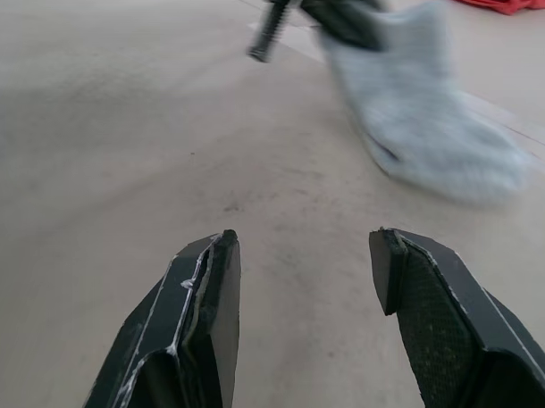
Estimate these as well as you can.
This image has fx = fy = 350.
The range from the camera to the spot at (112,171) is 20cm.
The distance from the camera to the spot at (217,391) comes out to 6cm.
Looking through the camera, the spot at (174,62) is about 28cm away.
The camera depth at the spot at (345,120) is 24cm.
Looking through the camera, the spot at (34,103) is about 24cm away.
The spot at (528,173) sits 21cm from the camera.
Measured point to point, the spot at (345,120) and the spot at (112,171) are 15cm apart.
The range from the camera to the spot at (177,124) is 23cm.
